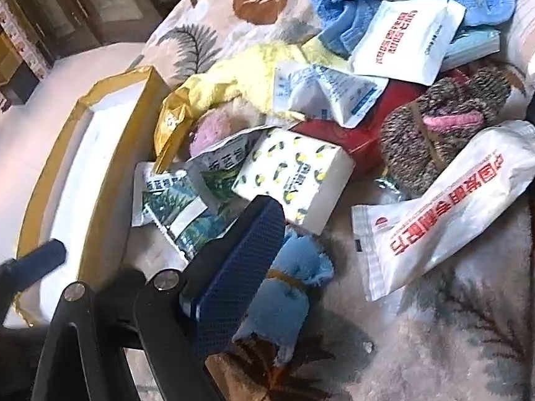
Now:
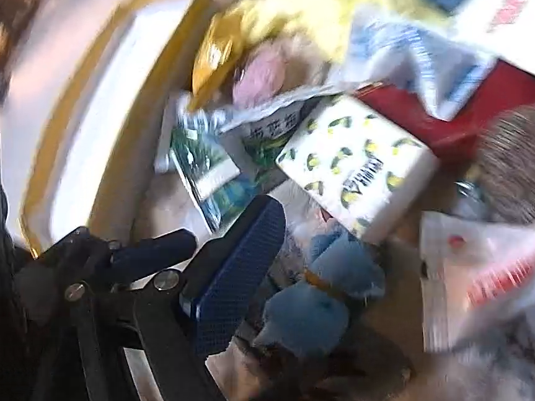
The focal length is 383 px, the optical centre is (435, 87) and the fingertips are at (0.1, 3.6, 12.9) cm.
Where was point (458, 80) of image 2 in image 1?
[360, 101]
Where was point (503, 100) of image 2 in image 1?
[397, 108]
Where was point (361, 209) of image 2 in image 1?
[299, 202]
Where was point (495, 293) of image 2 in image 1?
[412, 241]
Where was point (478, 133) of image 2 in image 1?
[379, 133]
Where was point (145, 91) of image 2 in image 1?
[114, 165]
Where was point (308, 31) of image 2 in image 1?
[243, 94]
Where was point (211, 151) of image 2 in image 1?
[179, 199]
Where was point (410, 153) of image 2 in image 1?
[330, 154]
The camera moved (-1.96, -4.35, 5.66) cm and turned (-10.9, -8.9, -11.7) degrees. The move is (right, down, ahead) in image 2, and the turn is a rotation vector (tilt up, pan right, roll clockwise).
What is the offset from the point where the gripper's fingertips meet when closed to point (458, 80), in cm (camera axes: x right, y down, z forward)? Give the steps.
Match in image 1: (360, 101)
Lens distortion: small
With the camera's turn undone = (360, 101) rotated by (10.9, 8.9, 11.7) degrees = (426, 19)
Shift in y = 19 - 80 = -61 px
Pixels from centre = 19 - 87 = -68 px
Depth = (focal length * move down - pixels from centre * move ahead) / shift = (383 * (-4.35) - (-68) * 5.66) / (-61) = (-1666.05 - (-384.88)) / (-61) = -1281.17 / (-61) = 21.0 cm
Right of the camera = (x - centre x) * depth / focal length = (458 - 435) * 21.0 / 383 = 1.3 cm
Down from the camera = (y - centre y) * depth / focal length = (80 - 87) * 21.0 / 383 = -0.4 cm
From the fingertips = (right, down, depth) - fingertips = (1.3, -0.4, 21.0) - (0.1, 3.6, 12.9) = (1.2, -4.0, 8.1) cm
Between the fingers? no
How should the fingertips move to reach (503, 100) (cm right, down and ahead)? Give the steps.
Match in image 1: (397, 108)
Lens distortion: small
With the camera's turn undone = (397, 108) rotated by (10.9, 8.9, 11.7) degrees = (460, 33)
Shift in y = 33 - 100 = -67 px
Pixels from centre = 33 - 87 = -54 px
Depth = (focal length * move down - pixels from centre * move ahead) / shift = (383 * (-4.35) - (-54) * 5.66) / (-67) = (-1666.05 - (-305.64)) / (-67) = -1360.41 / (-67) = 20.3 cm
Right of the camera = (x - centre x) * depth / focal length = (503 - 435) * 20.3 / 383 = 3.6 cm
Down from the camera = (y - centre y) * depth / focal length = (100 - 87) * 20.3 / 383 = 0.7 cm
From the fingertips = (right, down, depth) - fingertips = (3.6, 0.7, 20.3) - (0.1, 3.6, 12.9) = (3.5, -2.9, 7.4) cm
Between the fingers? no
